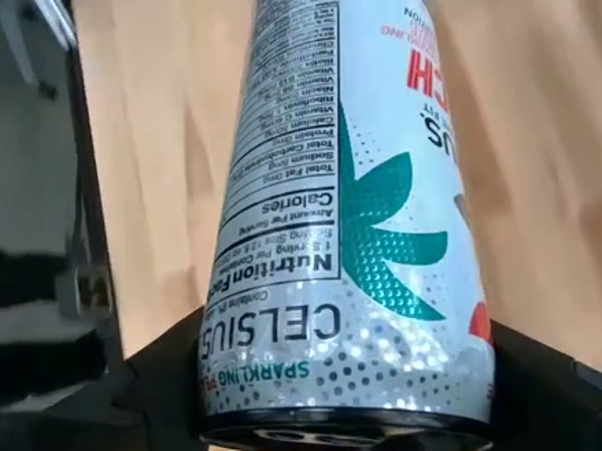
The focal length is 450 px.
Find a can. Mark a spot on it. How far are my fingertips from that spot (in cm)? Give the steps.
Where the fingertips would meet: pixel (346, 321), depth ≈ 10.9 cm
Can: pixel (347, 361), depth ≈ 6.5 cm
Ahead = object depth − fingertip depth = 6.5 − 10.9 = -4.4 cm
Right of the fingertips ≈ -0.4 cm
Down from the fingertips ≈ -0.2 cm
Distance = √(ahead² + right² + down²) = √((-4.4)² + (-0.4)² + (-0.2)²) = 4.4 cm
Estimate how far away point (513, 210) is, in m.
0.39
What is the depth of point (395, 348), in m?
0.07
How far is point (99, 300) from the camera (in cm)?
45.6
